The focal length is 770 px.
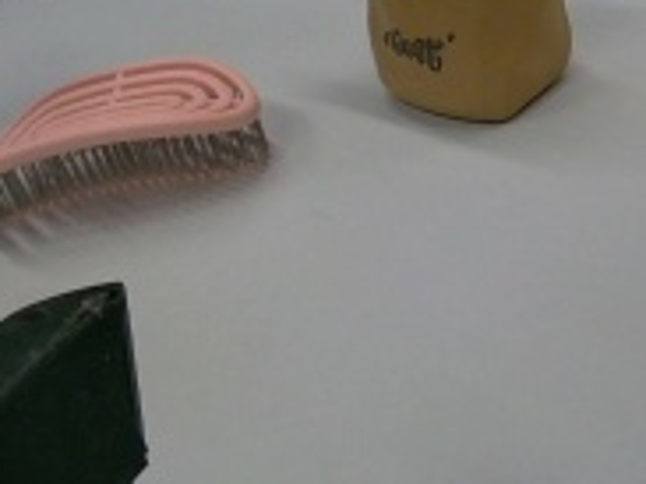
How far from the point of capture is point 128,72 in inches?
13.49

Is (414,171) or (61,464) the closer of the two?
(61,464)

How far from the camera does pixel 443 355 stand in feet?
0.71

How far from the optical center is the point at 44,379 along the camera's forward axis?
7.7 centimetres

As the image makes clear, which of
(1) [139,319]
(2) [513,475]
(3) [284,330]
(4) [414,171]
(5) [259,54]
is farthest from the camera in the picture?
(5) [259,54]

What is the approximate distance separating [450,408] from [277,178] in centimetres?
14.4

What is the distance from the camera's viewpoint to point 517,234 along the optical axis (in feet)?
0.81

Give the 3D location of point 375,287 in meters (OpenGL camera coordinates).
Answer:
(0.018, -0.015, -0.246)

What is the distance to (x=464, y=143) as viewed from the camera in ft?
0.99

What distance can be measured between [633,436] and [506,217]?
3.86 inches

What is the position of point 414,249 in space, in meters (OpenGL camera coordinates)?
(0.031, -0.002, -0.256)

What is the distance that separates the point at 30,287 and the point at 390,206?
0.14 metres

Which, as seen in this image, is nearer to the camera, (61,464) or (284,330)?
(61,464)

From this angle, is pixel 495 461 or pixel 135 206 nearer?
pixel 495 461

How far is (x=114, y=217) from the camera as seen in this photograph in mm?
323

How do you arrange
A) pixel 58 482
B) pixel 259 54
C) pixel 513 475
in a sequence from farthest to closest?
pixel 259 54 → pixel 513 475 → pixel 58 482

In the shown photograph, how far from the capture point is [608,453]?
175 mm

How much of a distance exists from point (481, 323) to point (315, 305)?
55 mm

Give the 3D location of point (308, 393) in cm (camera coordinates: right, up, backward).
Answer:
(-0.3, -4.3, -21.9)

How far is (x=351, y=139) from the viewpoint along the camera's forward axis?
0.32 metres

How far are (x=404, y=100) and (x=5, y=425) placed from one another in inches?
10.73

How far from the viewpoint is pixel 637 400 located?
0.605ft

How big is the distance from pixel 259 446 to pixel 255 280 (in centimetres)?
7.1
